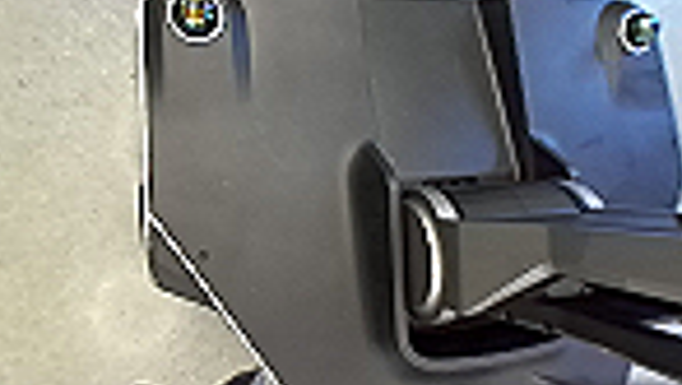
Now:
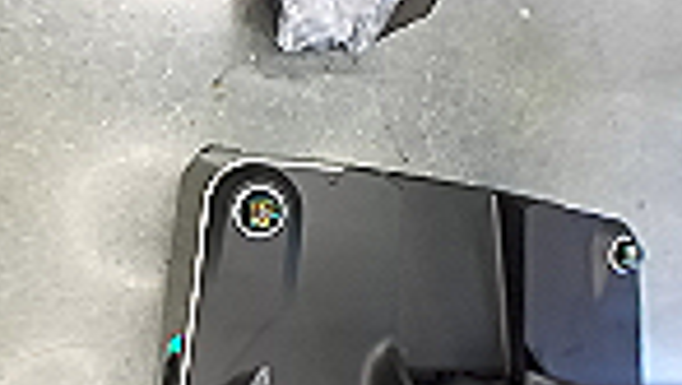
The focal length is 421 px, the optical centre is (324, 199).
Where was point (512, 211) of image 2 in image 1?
[494, 5]
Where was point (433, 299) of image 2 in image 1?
[417, 107]
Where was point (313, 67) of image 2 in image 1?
out of view
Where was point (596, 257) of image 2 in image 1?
[603, 40]
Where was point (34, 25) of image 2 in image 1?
out of view
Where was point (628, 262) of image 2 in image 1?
[643, 38]
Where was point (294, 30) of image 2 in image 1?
out of view
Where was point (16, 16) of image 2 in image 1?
out of view
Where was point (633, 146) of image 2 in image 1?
out of view
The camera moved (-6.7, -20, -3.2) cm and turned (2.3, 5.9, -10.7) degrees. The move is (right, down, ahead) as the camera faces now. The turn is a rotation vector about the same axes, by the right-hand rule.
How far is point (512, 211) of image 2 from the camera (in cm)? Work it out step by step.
Same point in image 1: (494, 5)
Lens distortion: small
Without the rotation = (494, 5) rotated by (-2.3, -5.9, 10.7) degrees = (473, 61)
Shift in y = 61 - 211 = -150 px
Pixels from centre = 61 - 199 = -138 px
Depth = (focal length * move down - pixels from centre * move ahead) / shift = (421 * (-20) - (-138) * (-3.2)) / (-150) = (-8420 - 441.6) / (-150) = -8861.6 / (-150) = 59.1 cm
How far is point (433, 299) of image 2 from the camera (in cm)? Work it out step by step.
Same point in image 1: (417, 107)
Lens distortion: small
Without the rotation = (417, 107) rotated by (-2.3, -5.9, 10.7) degrees = (386, 140)
Shift in y = 140 - 299 = -159 px
Pixels from centre = 140 - 199 = -59 px
Depth = (focal length * move down - pixels from centre * move ahead) / shift = (421 * (-20) - (-59) * (-3.2)) / (-159) = (-8420 - 188.8) / (-159) = -8608.8 / (-159) = 54.1 cm
